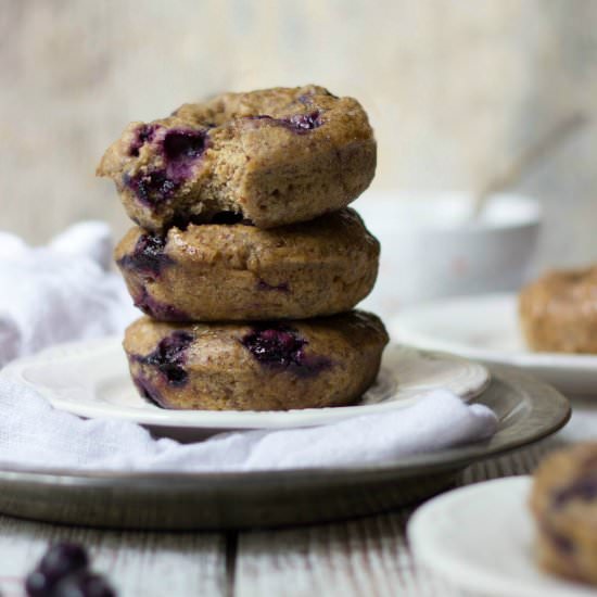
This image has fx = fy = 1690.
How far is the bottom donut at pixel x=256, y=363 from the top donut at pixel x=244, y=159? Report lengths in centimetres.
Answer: 6.0 centimetres.
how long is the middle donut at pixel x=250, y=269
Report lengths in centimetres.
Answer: 7.5 centimetres.
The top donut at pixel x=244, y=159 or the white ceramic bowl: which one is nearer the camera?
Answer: The top donut.
